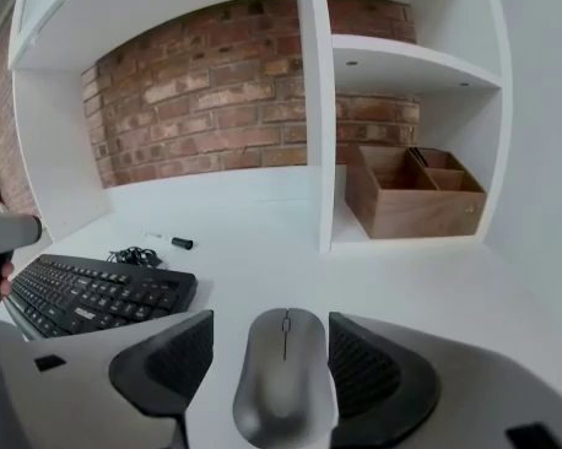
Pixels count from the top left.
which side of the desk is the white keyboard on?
The keyboard is black, not white, and it's on the left side.
How far into the scene is the computer mouse at (284, 383), counting from the camera?
9.6 cm
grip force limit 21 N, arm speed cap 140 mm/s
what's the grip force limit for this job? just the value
21 N
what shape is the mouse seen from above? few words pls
elongated oval
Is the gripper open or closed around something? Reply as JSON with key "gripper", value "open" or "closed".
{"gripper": "closed"}
What depth does the camera see point (362, 244) at?
24.6 cm
